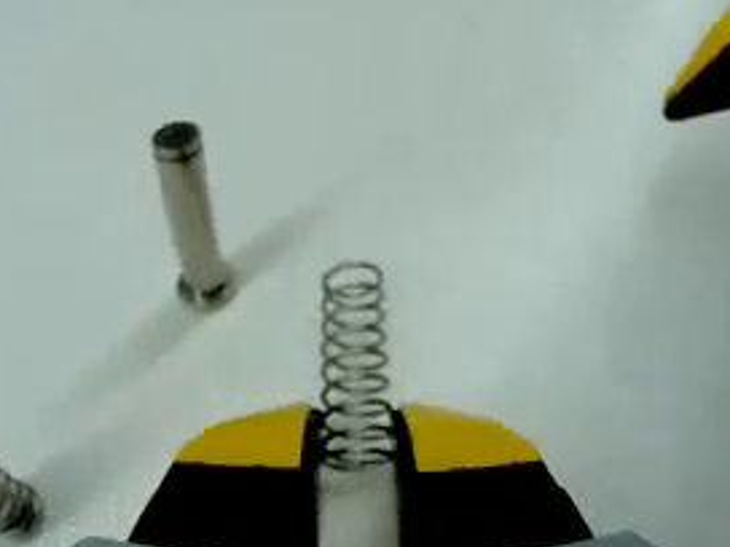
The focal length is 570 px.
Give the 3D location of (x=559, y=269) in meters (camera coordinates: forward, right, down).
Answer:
(0.178, 0.063, 0.001)

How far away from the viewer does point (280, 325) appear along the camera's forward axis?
159 millimetres

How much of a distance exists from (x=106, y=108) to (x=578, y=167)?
194mm

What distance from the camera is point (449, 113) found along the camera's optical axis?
22.6cm

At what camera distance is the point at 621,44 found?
27.9cm

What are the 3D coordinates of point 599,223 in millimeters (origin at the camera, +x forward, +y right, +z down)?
(191, 84, -15)

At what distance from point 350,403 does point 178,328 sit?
52 mm

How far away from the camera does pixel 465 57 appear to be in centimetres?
25.5

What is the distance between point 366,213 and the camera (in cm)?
18.7

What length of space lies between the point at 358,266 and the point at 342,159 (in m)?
0.049

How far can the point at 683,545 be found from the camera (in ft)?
0.399

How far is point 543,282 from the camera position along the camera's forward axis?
17.5 cm

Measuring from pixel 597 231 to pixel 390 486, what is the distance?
11.4 centimetres

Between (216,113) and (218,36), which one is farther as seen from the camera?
(218,36)

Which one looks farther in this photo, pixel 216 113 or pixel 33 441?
pixel 216 113

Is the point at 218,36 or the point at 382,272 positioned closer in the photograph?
the point at 382,272

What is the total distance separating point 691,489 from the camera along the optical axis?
0.431 feet

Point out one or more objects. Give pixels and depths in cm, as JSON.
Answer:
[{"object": "bare pin", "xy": [183, 213], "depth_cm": 13.0}]
